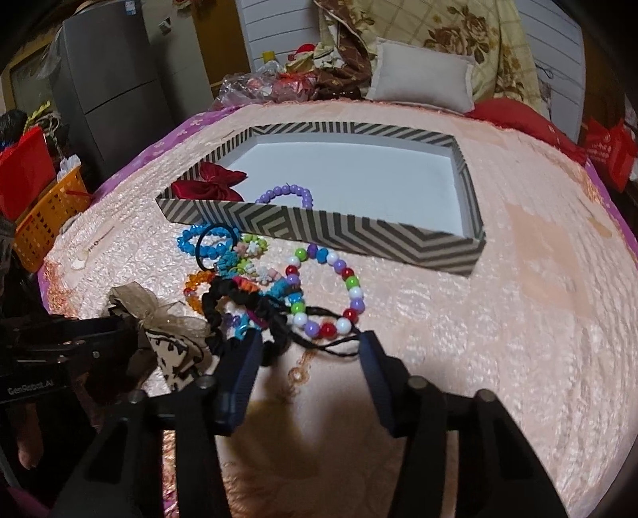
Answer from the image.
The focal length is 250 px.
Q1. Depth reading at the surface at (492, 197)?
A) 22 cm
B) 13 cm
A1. A

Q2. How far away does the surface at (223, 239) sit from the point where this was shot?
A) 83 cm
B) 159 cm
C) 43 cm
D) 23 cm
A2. D

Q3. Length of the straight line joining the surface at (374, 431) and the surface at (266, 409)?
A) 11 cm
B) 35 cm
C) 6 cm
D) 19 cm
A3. C

